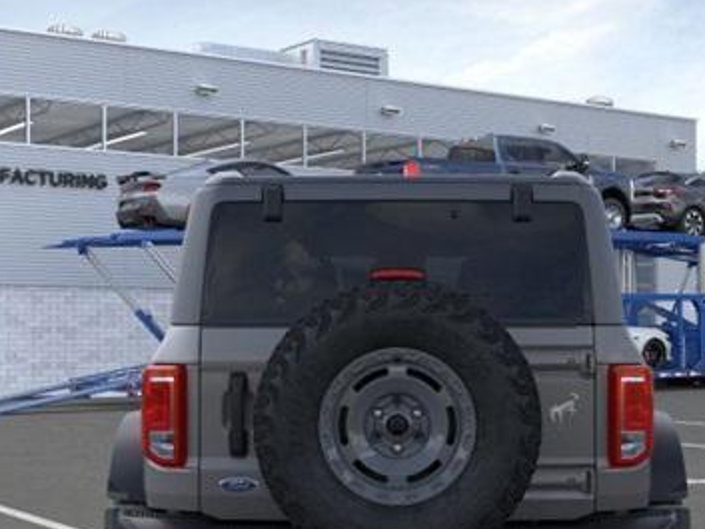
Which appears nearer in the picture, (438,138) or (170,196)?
(170,196)

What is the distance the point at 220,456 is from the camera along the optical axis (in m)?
4.56

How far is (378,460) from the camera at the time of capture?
423 centimetres

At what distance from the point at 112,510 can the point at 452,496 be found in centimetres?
139

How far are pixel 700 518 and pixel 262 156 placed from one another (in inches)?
957

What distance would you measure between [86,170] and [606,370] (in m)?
26.2

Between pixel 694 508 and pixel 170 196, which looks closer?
pixel 694 508

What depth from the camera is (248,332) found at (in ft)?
15.3

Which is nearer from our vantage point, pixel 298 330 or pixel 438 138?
pixel 298 330

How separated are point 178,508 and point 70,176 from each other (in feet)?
84.5

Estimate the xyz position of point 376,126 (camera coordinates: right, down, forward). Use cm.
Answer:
(62, -350, 3431)

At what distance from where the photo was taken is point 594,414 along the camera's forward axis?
4560 mm

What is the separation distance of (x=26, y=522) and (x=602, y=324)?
6047 mm

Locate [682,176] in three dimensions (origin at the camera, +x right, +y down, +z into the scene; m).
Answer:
(7.09, -1.89, 28.71)

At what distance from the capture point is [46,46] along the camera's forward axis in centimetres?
2959

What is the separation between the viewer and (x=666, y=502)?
186 inches

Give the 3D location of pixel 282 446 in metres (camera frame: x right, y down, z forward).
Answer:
(-0.22, 0.57, 4.21)

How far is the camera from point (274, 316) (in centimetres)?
477

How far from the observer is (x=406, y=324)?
420 centimetres

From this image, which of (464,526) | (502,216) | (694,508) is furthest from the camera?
(694,508)

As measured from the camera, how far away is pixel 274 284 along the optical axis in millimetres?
4823

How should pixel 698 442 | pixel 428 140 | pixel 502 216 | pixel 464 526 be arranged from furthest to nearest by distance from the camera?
1. pixel 428 140
2. pixel 698 442
3. pixel 502 216
4. pixel 464 526

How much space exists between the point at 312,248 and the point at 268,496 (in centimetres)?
94
